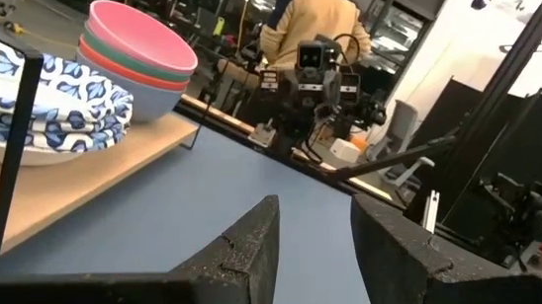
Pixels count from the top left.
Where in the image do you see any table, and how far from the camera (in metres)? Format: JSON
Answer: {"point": [226, 205], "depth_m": 0.49}
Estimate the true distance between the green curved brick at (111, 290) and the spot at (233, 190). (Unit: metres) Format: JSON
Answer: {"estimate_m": null}
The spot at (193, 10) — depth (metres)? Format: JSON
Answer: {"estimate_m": 4.18}
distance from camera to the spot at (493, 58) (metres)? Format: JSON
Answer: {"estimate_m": 4.58}
